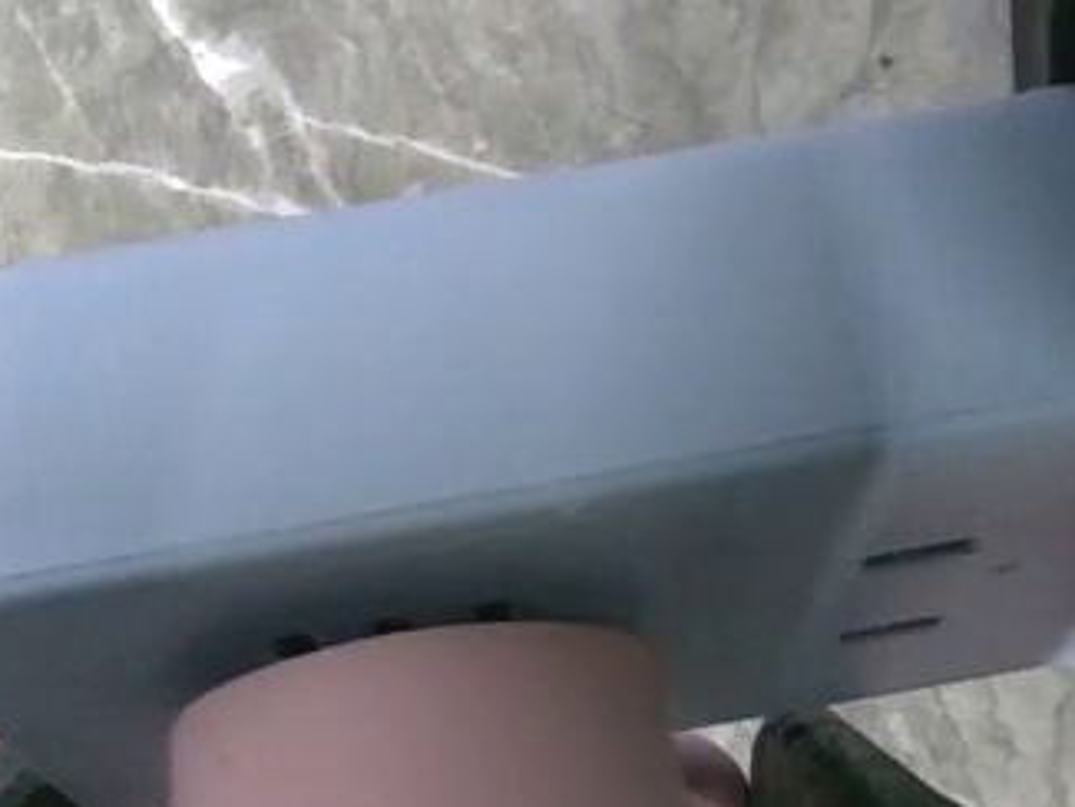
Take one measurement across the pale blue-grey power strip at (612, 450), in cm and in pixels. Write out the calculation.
Actual size ≈ 3.1 cm
Edges: (567, 174), (643, 634)
Size in the image = √((643 - 567)² + (634 - 174)²) = 466 px
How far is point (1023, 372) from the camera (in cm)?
8.4
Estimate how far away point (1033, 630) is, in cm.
11.2
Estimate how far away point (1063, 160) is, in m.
0.092
